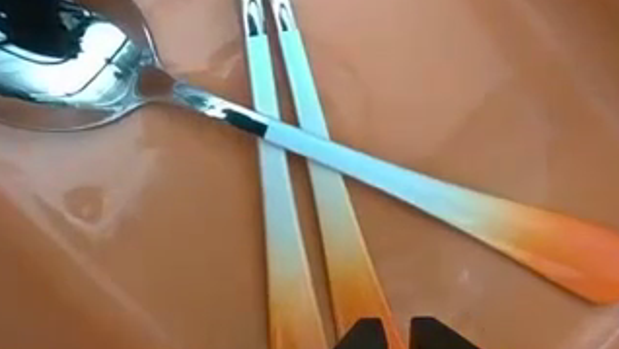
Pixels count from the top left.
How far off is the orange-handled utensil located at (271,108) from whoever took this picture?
roughly 13 cm
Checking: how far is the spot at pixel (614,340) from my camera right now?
roughly 15 cm
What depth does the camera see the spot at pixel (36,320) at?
roughly 12 cm
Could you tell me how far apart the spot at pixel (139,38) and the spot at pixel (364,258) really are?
roughly 6 cm
